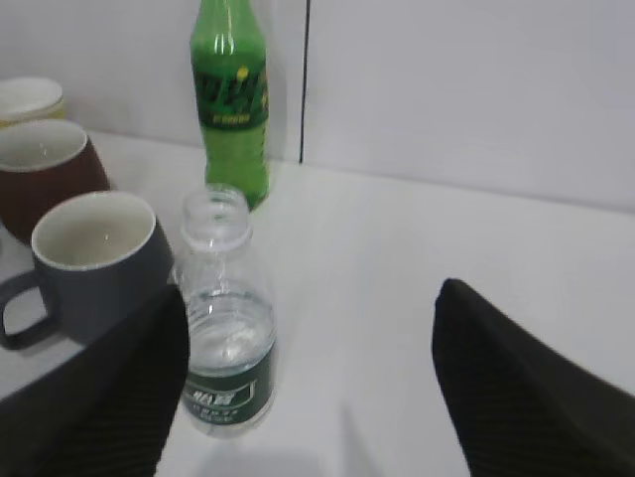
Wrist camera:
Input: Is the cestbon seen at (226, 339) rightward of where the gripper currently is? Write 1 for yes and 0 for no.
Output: 0
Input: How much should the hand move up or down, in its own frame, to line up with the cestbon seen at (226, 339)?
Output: You'd move 7.8cm down.
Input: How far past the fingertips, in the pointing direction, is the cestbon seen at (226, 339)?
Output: Something like 9.4cm.
